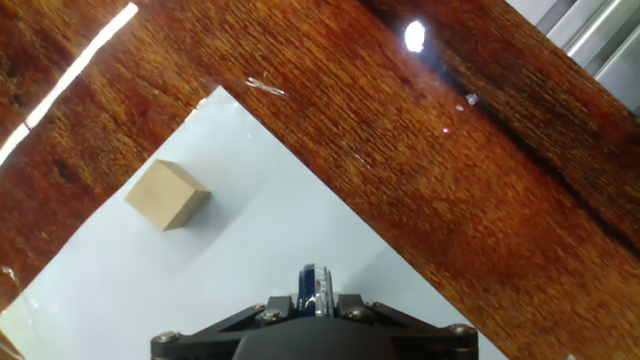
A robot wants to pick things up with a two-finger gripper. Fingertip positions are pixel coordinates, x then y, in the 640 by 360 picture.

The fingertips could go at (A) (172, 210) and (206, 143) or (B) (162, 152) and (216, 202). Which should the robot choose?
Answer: B

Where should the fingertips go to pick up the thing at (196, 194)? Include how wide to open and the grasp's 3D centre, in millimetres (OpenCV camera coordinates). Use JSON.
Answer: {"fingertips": [[142, 168], [206, 221]], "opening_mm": 53, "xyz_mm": [-93, 12, 282]}

